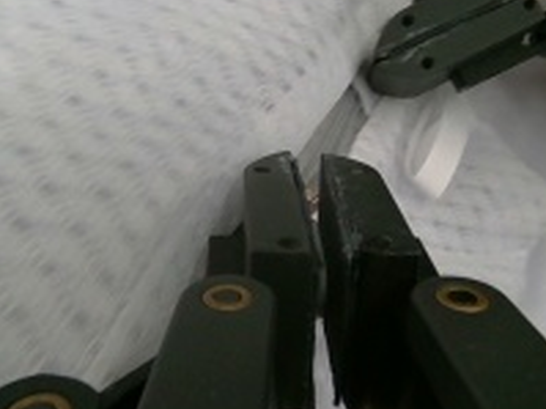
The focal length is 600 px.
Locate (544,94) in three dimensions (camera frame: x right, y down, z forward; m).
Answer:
(0.105, -0.042, 0.234)

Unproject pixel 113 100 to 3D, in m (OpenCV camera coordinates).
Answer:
(-0.032, -0.021, 0.119)

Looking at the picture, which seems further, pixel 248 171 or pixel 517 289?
pixel 517 289

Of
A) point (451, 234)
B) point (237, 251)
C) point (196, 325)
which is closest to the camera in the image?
point (196, 325)

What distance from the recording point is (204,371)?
0.199ft

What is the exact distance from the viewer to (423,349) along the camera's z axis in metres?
0.069

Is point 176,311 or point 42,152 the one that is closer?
point 176,311

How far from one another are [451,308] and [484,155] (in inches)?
4.81

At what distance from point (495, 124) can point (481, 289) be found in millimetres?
147

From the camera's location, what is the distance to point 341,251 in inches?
3.34

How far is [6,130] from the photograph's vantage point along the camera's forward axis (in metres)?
0.104

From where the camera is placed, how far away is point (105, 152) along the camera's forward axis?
0.380 ft

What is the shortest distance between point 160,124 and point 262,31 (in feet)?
0.133

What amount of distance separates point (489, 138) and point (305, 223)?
0.373 feet

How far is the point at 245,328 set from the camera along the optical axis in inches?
2.66

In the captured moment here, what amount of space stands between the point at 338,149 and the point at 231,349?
0.327 feet

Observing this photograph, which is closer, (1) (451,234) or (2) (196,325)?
(2) (196,325)

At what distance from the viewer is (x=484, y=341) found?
0.213 ft

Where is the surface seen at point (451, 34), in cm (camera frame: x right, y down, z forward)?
(4.3, -4.1, 14.5)

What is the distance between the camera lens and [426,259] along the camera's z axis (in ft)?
0.272

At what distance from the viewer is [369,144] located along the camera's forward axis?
0.163 m

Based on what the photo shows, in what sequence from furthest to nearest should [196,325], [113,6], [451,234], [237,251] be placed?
1. [451,234]
2. [113,6]
3. [237,251]
4. [196,325]
